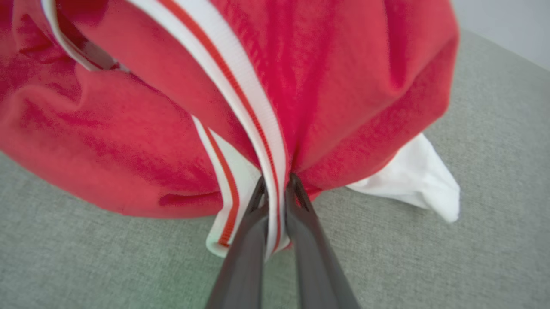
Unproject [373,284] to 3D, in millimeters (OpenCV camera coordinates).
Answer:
(40, 51, 86)

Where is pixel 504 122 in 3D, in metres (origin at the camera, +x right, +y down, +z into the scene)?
(0.148, -0.027, 0.129)

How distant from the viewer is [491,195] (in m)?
0.11

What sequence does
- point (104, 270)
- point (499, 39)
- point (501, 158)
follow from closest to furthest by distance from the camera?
point (104, 270) → point (501, 158) → point (499, 39)

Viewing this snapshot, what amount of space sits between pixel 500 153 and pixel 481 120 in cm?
2.3

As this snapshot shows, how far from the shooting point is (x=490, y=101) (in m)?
0.14

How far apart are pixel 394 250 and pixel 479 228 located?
0.05 metres

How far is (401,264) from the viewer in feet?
0.30

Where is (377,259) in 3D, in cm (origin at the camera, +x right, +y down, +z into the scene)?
(4.4, 4.2, 9.0)

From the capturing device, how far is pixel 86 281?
0.242ft

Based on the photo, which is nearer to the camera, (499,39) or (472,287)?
(472,287)

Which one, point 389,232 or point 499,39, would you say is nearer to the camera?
point 389,232

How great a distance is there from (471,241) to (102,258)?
0.533ft

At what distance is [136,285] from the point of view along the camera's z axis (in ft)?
0.25

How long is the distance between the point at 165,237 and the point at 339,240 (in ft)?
0.24

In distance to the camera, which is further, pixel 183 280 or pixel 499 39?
pixel 499 39

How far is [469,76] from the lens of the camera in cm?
14.3

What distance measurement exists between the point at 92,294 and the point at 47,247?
0.086 ft

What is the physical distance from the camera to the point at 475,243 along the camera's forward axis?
0.317 ft

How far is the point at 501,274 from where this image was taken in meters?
0.09

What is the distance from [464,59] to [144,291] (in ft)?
0.79

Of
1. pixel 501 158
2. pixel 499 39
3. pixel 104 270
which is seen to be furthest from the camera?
pixel 499 39

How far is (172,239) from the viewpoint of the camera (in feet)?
0.28
